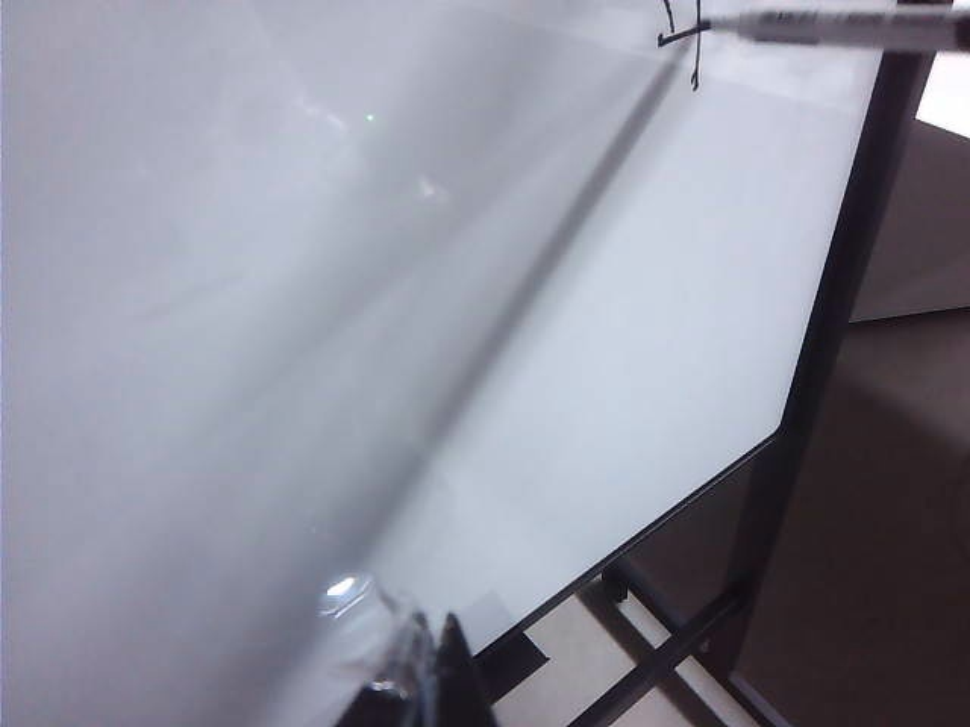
From the fingertips, the distance to the whiteboard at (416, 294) comes to 21.6 centimeters.
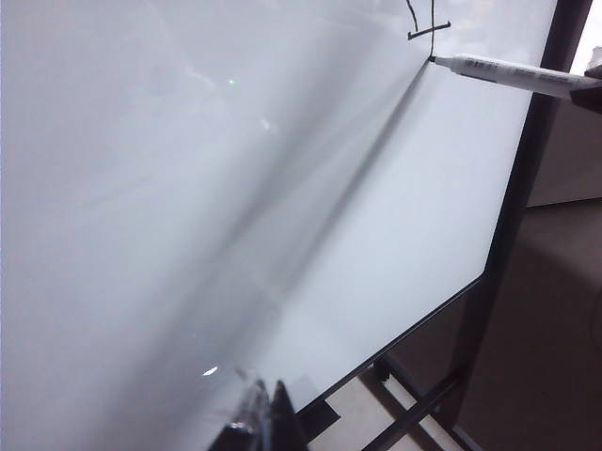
From the fingertips, the distance to the whiteboard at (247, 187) comes to 21.1 centimeters.
